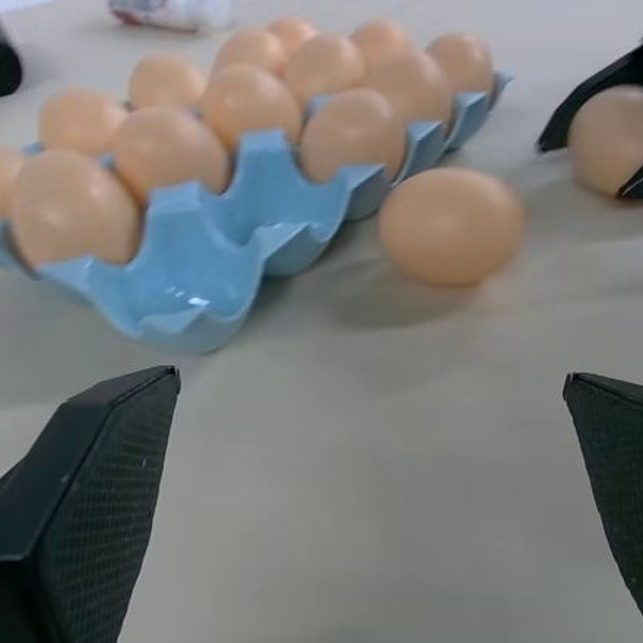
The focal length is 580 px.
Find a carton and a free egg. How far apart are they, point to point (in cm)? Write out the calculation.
Carton: pixel (211, 278), depth ≈ 19.3 cm
Free egg: pixel (449, 225), depth ≈ 18.6 cm
Offset in the image plane ≈ 8.0 cm
Depth offset = 19.3 − 18.6 = 0.7 cm
Total distance = √(offset in the image plane² + depth offset²) = √(8.0² + 0.7²) = 8.0 cm
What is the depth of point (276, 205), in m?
0.219
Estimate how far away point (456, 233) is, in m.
0.185
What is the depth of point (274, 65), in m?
0.275
